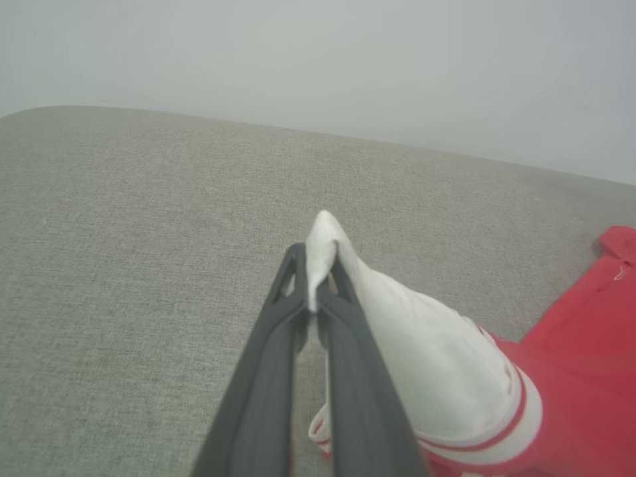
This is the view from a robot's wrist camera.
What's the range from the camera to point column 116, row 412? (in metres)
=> ~0.164m
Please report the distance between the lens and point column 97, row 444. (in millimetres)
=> ~154mm
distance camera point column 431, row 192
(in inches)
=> ~13.8in
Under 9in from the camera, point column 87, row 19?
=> no
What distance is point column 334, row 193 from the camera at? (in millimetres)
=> ~320mm
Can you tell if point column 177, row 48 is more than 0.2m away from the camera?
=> yes
